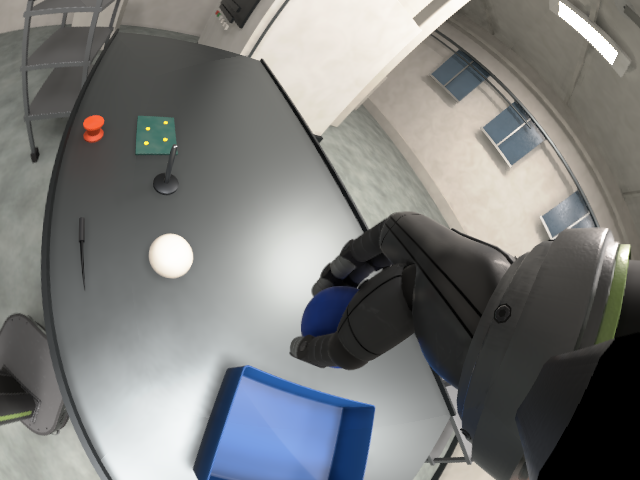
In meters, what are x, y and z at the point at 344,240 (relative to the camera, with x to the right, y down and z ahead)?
(0.094, 0.002, 0.927)

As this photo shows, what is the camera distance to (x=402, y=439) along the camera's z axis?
589mm

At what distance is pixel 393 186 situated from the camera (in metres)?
4.095

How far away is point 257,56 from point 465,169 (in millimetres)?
5272

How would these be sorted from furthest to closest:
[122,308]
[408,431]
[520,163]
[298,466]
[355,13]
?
[520,163], [355,13], [408,431], [298,466], [122,308]

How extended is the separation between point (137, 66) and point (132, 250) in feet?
3.117

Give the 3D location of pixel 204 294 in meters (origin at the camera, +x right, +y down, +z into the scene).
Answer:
(-0.266, 0.126, 0.505)

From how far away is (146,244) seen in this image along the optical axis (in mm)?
465

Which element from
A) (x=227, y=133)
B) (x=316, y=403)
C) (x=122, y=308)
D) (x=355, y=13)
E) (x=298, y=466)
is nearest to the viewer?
(x=122, y=308)

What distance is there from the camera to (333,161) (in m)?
3.157

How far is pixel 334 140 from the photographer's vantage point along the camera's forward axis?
11.717 feet

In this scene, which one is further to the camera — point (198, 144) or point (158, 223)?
point (198, 144)

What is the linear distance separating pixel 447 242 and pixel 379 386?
2.531 ft

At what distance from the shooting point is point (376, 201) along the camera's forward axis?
3.326m

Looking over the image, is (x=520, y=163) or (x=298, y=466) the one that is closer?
(x=298, y=466)

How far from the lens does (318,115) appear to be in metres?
2.683

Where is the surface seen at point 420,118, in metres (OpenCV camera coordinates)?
(2.691, -3.253, 5.542)

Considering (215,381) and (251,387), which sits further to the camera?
(251,387)

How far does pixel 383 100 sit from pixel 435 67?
6.215ft

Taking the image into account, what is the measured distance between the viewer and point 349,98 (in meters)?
2.595

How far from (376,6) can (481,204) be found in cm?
490.3

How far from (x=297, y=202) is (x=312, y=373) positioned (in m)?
0.576

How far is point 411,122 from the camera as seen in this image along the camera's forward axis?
5.743m
